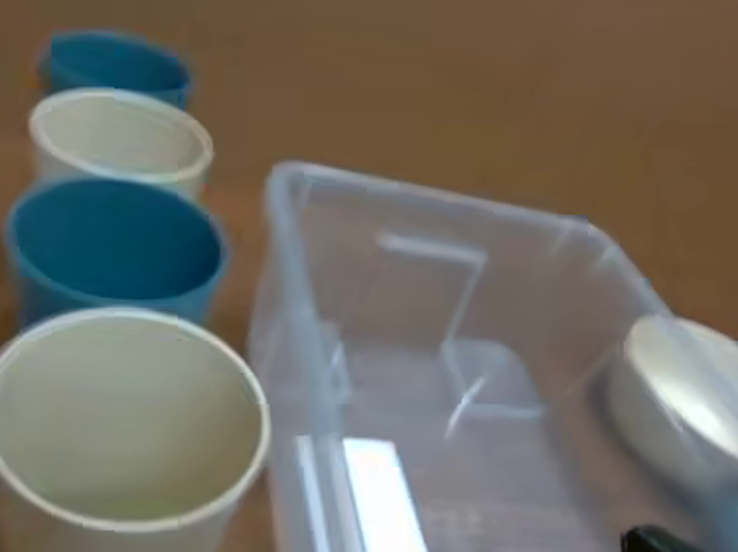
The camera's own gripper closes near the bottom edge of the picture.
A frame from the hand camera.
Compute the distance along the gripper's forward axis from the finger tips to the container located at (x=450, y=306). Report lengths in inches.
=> About 15.5 inches.
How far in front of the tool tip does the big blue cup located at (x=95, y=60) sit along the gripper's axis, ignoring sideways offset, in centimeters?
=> About 39.3 centimeters.
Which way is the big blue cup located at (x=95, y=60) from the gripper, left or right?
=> Left.
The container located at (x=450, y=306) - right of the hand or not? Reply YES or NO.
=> YES.
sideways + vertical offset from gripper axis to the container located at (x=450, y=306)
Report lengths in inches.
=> 4.5 inches right / 5.7 inches down.
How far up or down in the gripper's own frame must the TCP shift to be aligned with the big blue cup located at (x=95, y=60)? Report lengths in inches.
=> 1.6 inches up.
